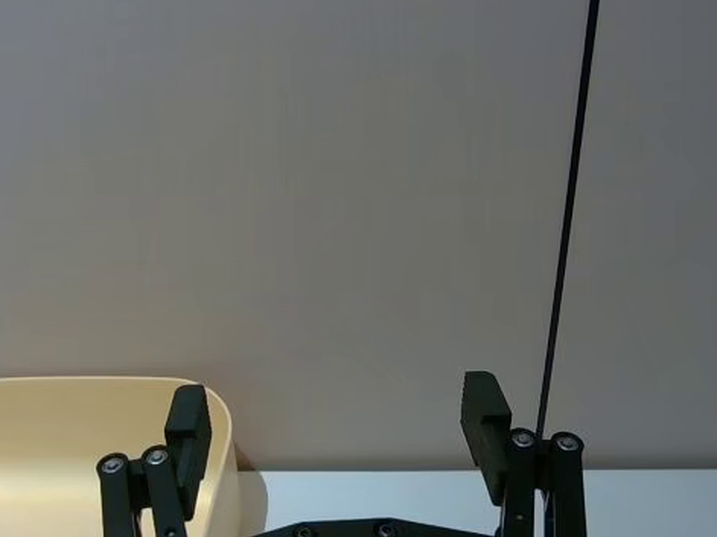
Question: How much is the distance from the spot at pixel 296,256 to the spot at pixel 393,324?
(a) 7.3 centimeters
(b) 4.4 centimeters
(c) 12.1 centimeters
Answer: (a)

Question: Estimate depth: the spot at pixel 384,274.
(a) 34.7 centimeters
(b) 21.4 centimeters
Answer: (a)

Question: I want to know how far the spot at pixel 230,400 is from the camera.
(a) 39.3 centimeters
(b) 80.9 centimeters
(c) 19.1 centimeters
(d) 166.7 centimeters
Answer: (a)

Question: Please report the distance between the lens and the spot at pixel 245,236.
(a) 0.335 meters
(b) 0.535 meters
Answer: (a)

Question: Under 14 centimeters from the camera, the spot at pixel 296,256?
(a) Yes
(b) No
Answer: (b)

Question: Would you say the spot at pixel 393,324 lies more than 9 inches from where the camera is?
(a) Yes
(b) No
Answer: (a)

